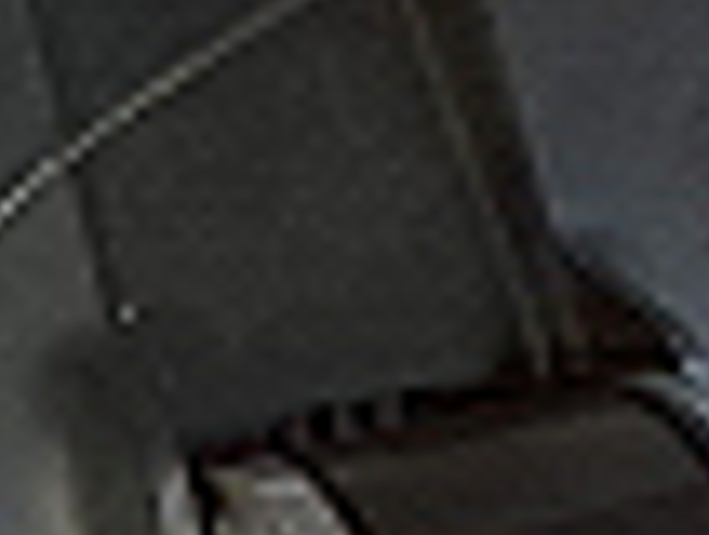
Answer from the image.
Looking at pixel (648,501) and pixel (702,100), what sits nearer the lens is pixel (648,501).
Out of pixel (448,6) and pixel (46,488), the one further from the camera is pixel (448,6).
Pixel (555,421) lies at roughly 40.7 centimetres from the camera.
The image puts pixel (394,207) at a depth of 51.9 centimetres.
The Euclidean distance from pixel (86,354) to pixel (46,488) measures 5.0 centimetres.
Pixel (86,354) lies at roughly 41.1 centimetres from the camera.
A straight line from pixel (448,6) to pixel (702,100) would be 11.9 centimetres long.
